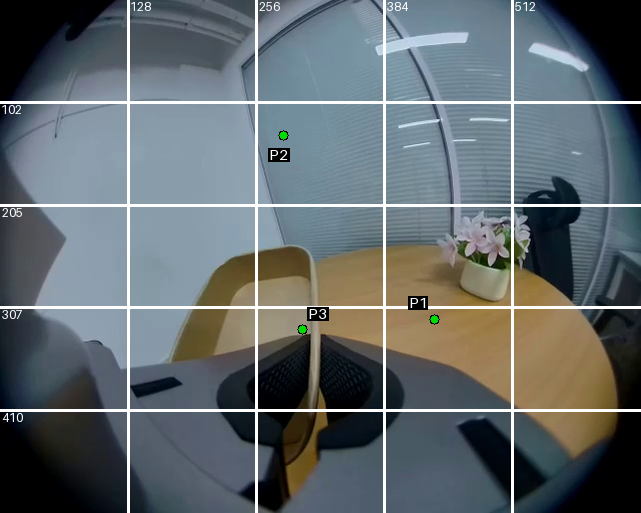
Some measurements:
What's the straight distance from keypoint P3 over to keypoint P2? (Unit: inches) 39.0 in
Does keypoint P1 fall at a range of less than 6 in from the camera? no
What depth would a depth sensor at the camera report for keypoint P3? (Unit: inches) 5.2 in
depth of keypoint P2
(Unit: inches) 28.4 in
